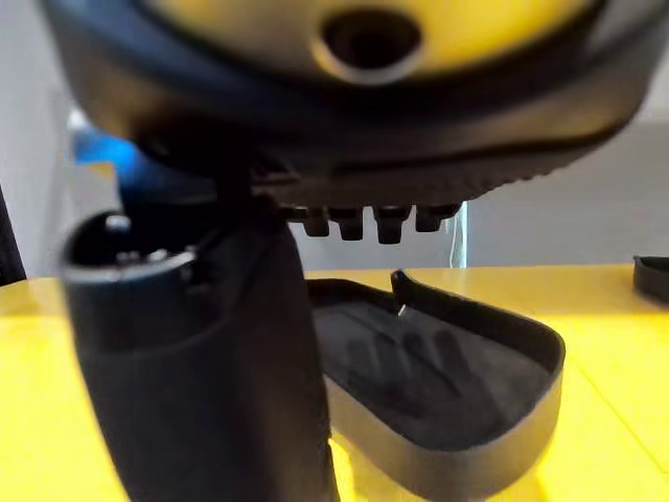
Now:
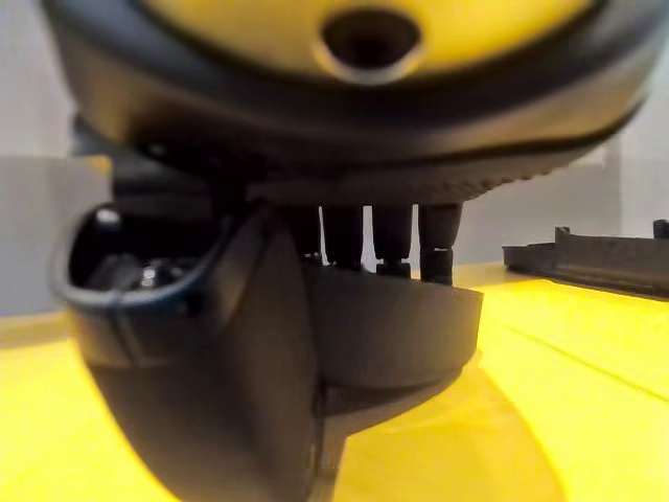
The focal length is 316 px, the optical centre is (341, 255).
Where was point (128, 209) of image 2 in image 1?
on the gripper
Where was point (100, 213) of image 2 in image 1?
on the gripper
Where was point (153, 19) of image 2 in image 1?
on the gripper
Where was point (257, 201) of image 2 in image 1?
on the gripper
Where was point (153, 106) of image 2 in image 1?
on the gripper
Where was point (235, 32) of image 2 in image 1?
on the gripper
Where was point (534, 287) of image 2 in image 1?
[652, 333]
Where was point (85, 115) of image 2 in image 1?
on the gripper
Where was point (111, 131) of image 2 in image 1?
on the gripper
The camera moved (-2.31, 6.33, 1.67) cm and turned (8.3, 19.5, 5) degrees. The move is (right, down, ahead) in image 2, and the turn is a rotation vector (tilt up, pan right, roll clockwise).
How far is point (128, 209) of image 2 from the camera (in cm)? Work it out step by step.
Same point in image 1: it moves with the camera, so can't triangulate
Estimated depth ≈ 5.6 cm
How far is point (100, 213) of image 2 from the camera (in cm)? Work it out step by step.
Same point in image 1: it moves with the camera, so can't triangulate
Estimated depth ≈ 5.6 cm
